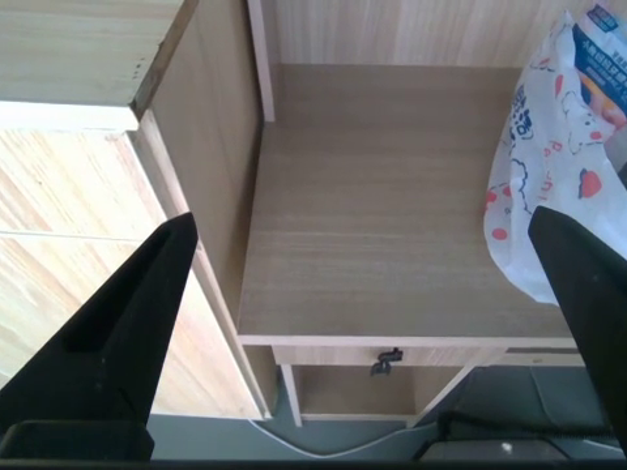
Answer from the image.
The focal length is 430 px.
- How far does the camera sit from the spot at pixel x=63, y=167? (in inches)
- The spot at pixel x=63, y=167 lies at roughly 12.5 inches from the camera.
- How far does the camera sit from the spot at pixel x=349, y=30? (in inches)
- The spot at pixel x=349, y=30 lies at roughly 26.6 inches from the camera.
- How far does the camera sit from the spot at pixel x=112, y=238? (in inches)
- The spot at pixel x=112, y=238 lies at roughly 15.3 inches from the camera.
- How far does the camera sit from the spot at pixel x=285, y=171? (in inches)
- The spot at pixel x=285, y=171 lies at roughly 23.1 inches from the camera.
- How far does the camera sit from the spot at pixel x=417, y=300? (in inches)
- The spot at pixel x=417, y=300 lies at roughly 18.8 inches from the camera.
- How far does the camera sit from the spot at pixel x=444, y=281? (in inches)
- The spot at pixel x=444, y=281 lies at roughly 19.4 inches from the camera.
